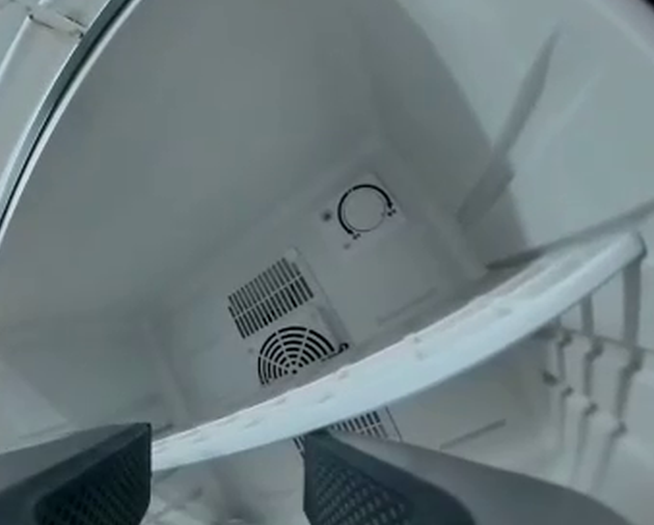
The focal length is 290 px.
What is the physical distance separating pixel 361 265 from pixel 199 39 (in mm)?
195

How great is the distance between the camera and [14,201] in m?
0.090

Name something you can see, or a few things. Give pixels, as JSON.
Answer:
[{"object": "white shelf", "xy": [456, 334]}]

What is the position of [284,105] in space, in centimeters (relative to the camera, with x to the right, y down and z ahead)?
(-1.9, -8.9, 15.4)

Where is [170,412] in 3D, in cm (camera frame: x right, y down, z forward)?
(-16.9, 17.4, 27.0)

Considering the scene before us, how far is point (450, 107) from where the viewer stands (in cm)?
11.7

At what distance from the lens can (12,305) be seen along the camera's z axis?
130 mm

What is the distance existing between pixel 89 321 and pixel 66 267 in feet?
0.332

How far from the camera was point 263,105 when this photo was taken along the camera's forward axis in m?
0.146

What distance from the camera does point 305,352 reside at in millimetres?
244

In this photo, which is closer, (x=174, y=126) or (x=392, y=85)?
(x=174, y=126)

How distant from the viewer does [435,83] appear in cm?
11.3

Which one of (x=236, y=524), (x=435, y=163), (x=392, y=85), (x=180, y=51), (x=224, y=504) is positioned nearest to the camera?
(x=180, y=51)

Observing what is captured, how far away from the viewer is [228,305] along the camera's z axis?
0.278 m

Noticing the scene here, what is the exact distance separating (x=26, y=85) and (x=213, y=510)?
1052 millimetres

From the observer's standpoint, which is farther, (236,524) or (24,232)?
(236,524)

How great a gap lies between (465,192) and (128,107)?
0.573ft

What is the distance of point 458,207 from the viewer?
19.2 cm
